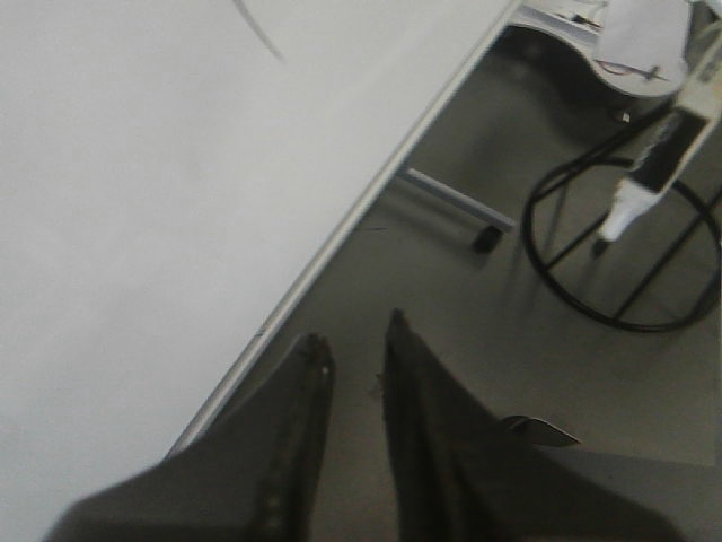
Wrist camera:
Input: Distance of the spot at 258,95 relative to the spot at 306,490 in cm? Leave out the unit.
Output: 35.2
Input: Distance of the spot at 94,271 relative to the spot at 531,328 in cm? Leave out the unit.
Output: 103.3
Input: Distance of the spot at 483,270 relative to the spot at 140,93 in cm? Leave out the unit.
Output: 102.9
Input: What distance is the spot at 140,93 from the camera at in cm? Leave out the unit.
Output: 33.1
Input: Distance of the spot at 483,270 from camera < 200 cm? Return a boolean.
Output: true
